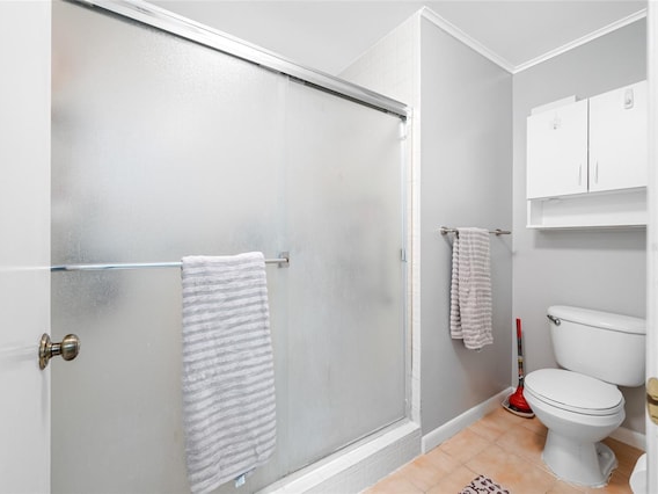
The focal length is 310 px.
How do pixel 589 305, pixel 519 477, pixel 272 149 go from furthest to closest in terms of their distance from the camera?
pixel 589 305 > pixel 519 477 > pixel 272 149

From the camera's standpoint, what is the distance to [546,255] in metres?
2.06

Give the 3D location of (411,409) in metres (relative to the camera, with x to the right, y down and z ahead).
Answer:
(0.44, 0.88, 1.68)

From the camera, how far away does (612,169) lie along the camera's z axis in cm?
162

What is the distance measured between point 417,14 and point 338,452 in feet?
7.21

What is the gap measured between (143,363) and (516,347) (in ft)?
7.57

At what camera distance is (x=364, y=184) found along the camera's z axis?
1.53 m

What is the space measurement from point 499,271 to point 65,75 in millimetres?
2355

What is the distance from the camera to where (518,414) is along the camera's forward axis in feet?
6.59

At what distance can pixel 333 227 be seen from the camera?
141 centimetres

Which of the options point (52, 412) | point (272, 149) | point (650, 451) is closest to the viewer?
point (650, 451)

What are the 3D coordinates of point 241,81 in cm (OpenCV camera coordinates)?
(-32, -61, 113)

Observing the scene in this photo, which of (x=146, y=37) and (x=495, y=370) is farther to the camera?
(x=495, y=370)

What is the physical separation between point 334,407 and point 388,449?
14.7 inches

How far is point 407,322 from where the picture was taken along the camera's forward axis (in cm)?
169

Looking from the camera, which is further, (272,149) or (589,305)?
(589,305)

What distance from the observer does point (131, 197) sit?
0.92 m

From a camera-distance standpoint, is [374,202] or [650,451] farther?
[374,202]

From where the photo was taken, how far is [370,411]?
5.06 ft

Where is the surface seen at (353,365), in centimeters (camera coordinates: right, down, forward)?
(12, 57, 148)

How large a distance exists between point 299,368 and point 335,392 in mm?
251

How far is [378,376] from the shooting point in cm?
158

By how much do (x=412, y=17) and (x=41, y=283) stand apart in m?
1.94
